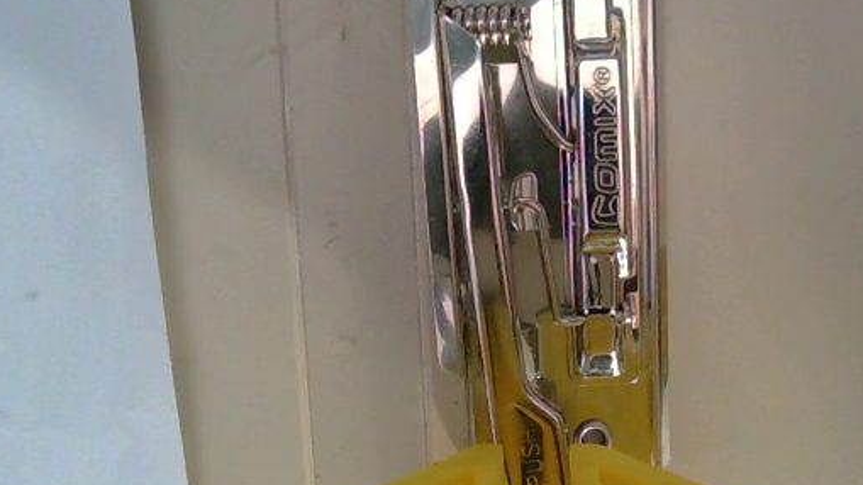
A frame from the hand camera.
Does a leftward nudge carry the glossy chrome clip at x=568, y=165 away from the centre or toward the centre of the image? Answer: toward the centre
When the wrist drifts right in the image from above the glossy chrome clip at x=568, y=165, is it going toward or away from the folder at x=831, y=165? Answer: toward
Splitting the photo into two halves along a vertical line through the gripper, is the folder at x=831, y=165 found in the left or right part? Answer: right
